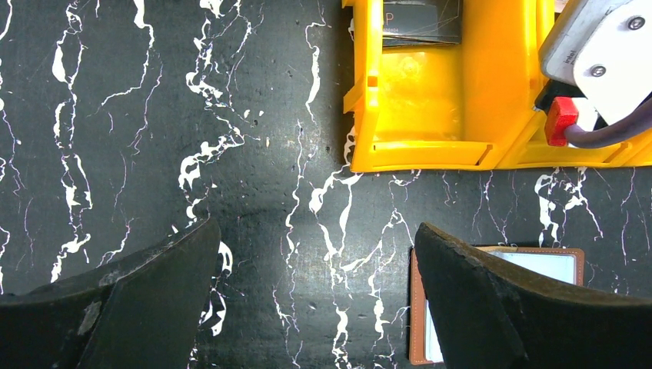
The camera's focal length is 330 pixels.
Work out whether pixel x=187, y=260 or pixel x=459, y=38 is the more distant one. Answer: Pixel x=459, y=38
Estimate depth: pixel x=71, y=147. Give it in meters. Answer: Roughly 0.256 meters
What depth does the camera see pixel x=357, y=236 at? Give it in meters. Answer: Roughly 0.289 meters
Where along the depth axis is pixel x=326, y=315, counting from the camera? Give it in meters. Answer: Roughly 0.287 meters
